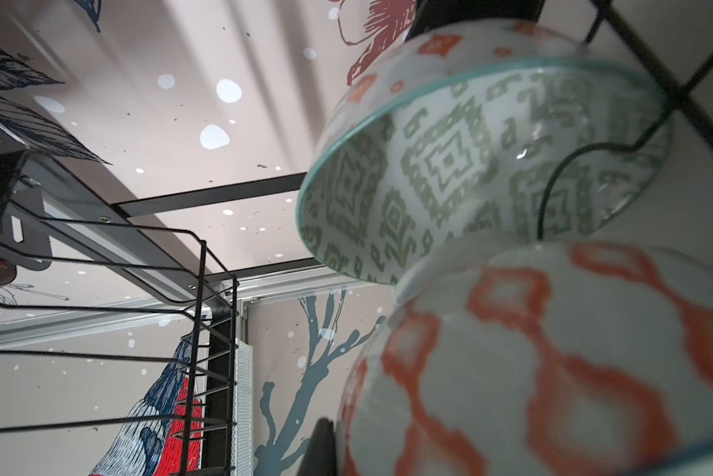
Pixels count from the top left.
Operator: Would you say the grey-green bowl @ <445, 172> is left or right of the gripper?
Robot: For the grey-green bowl @ <445, 172>, it's right.
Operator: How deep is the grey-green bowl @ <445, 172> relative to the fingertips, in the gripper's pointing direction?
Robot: Close to 97 mm.
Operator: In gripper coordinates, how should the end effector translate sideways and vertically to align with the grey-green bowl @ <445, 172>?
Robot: Move 48 mm to the right and 41 mm up.
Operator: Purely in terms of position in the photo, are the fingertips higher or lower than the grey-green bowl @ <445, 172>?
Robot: The fingertips are lower in the photo.
